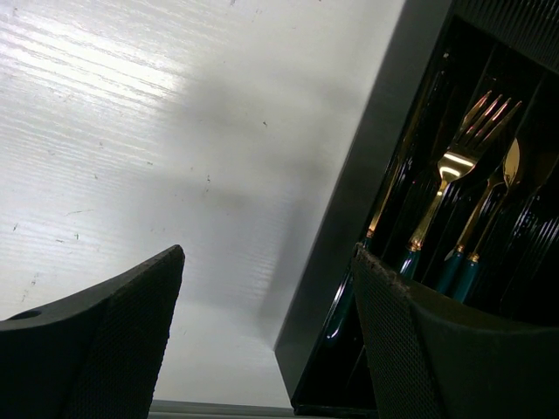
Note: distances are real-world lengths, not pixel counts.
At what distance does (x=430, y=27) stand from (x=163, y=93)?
14.8cm

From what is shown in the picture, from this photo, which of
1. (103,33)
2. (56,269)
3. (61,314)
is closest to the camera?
(61,314)

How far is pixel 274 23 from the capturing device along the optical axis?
196 millimetres

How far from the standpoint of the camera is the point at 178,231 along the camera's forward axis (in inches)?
8.52

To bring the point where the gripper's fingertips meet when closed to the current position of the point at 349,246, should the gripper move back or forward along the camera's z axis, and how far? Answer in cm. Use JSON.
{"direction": "forward", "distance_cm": 4.8}

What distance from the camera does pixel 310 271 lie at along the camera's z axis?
23.8 cm

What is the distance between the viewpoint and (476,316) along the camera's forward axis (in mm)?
74

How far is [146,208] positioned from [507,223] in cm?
27.0

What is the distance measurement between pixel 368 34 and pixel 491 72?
0.075m

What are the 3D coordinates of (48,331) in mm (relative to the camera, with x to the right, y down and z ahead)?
(-43, 22, 63)

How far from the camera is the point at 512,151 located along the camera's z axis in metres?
0.227

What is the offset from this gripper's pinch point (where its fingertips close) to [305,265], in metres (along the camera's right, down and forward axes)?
(0.024, 0.021, 0.096)

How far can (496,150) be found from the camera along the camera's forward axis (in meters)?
0.212

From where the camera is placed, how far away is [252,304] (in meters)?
0.244

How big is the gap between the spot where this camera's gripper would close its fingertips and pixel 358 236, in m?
0.066

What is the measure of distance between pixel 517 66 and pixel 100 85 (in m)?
0.236

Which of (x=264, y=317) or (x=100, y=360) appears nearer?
(x=100, y=360)

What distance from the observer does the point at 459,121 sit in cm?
20.1

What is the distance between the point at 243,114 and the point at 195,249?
9.0 cm

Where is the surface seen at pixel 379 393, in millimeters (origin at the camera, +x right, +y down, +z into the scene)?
(31, 56, 106)

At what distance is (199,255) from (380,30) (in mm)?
183

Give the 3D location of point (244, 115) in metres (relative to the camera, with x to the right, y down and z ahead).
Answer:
(-0.021, -0.058, 0.207)

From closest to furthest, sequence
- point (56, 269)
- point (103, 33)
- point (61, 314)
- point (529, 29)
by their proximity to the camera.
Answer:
point (61, 314), point (103, 33), point (56, 269), point (529, 29)

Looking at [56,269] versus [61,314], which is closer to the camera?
[61,314]

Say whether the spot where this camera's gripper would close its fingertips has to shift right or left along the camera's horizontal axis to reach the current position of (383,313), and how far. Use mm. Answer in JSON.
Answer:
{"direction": "right", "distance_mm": 37}

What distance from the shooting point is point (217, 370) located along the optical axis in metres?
0.253

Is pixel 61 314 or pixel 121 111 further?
pixel 121 111
